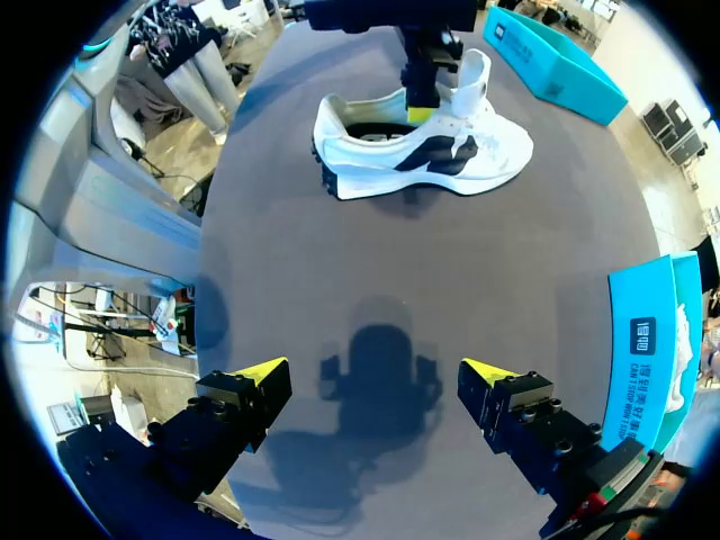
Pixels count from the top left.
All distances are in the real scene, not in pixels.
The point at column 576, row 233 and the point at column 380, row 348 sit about 33.7 centimetres from each other.
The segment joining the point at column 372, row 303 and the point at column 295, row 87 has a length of 43.9 centimetres.
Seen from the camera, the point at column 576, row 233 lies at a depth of 26.3 centimetres.
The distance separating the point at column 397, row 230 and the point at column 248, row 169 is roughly 25.2 centimetres.
